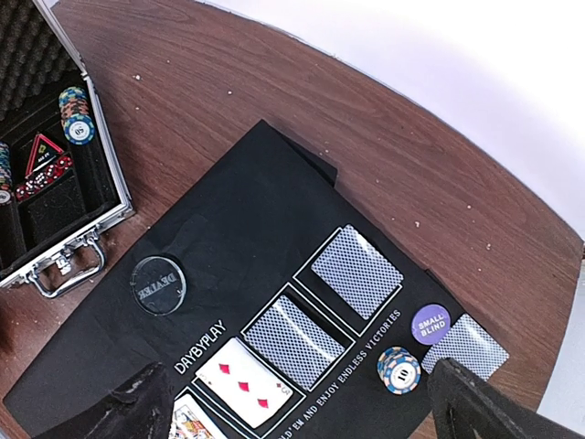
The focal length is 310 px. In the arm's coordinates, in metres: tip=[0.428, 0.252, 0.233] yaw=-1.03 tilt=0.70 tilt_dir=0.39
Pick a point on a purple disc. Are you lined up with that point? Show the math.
Purple disc: pixel (431, 322)
Spot straight below the gripper: (274, 332)
Offset right in the picture ≈ 0.173 m
Offset up in the picture ≈ 0.000 m
Picture right, in the arm's axes = (cos(yaw), sin(yaw)) = (cos(-1.03), sin(-1.03)) = (0.515, -0.857)
Picture up, in the arm's axes = (-sin(yaw), cos(yaw)) = (0.857, 0.515)
Move = offset right × picture right + offset up × picture up = 0.173 × (0.515, -0.857) + 0.000 × (0.857, 0.515) = (0.089, -0.148) m
Target = tip + move = (0.428, 0.252) + (0.089, -0.148) = (0.517, 0.104) m
Distance to move = √(0.089² + (-0.148)²) = 0.173 m
Lined up (within 0.02 m)? 0.173 ≥ 0.02, so no
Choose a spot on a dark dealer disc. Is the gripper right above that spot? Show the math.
Dark dealer disc: pixel (159, 283)
Spot straight below the gripper: (274, 332)
Offset right in the picture ≈ -0.116 m
Offset up in the picture ≈ 0.045 m
Picture right, in the arm's axes = (cos(yaw), sin(yaw)) = (cos(-1.03), sin(-1.03)) = (0.515, -0.857)
Picture up, in the arm's axes = (-sin(yaw), cos(yaw)) = (0.857, 0.515)
Move = offset right × picture right + offset up × picture up = -0.116 × (0.515, -0.857) + 0.045 × (0.857, 0.515) = (-0.021, 0.123) m
Target = tip + move = (0.428, 0.252) + (-0.021, 0.123) = (0.407, 0.375) m
Distance to move = √((-0.021)² + 0.123²) = 0.125 m
Lined up (within 0.02 m)? 0.125 ≥ 0.02, so no
